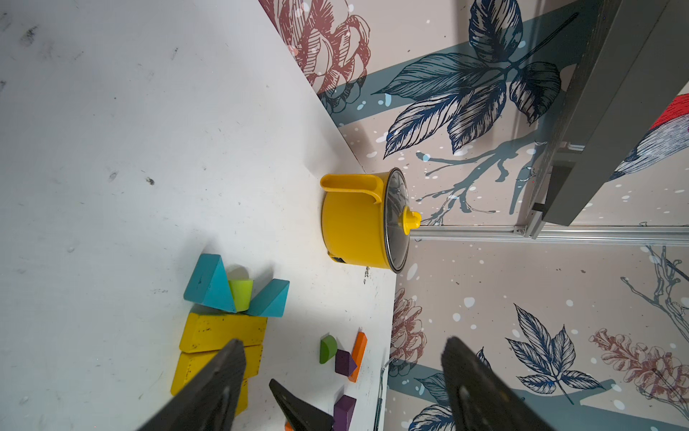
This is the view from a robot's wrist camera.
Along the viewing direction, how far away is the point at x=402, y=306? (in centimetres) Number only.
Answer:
87.9
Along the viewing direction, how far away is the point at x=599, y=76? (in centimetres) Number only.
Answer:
20.4
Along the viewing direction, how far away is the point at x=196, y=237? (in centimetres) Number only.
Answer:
23.3
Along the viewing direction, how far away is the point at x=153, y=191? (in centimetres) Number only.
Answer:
20.2
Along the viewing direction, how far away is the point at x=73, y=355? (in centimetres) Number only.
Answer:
15.9
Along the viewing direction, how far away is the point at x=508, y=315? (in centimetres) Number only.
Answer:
72.4
